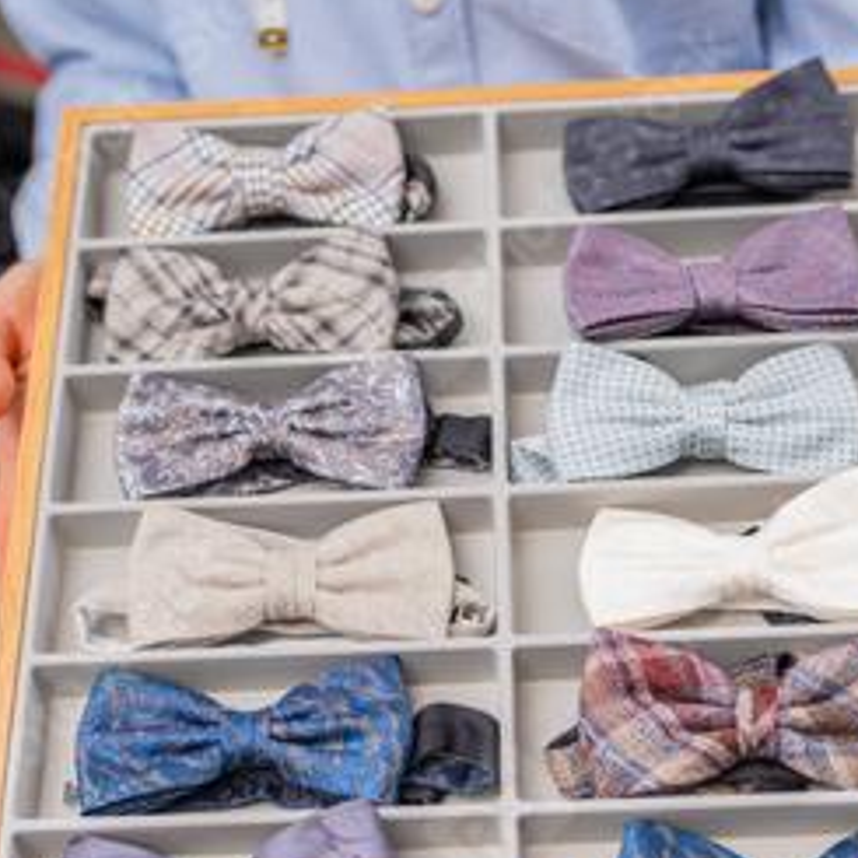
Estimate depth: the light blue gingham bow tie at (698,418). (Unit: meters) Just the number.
1.073
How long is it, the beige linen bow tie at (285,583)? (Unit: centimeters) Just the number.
14.2
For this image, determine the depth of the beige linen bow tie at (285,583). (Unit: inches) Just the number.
41.2
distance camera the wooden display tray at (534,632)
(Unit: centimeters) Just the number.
106.3
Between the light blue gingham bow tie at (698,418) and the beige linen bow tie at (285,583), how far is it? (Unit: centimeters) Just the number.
16.7
